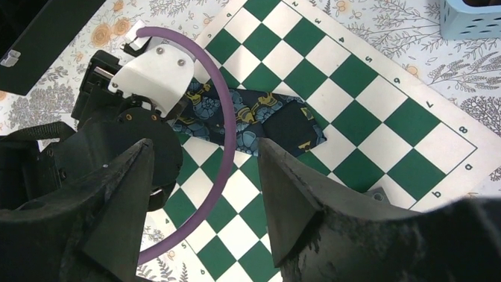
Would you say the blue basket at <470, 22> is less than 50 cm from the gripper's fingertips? Yes
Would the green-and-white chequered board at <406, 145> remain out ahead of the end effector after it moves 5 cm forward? Yes
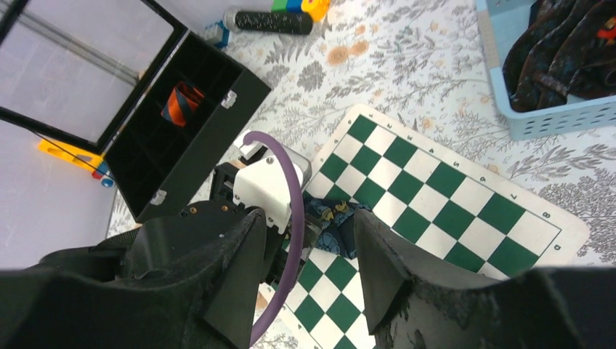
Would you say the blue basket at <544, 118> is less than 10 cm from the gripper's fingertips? No
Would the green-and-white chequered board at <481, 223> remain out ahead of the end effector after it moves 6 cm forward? Yes
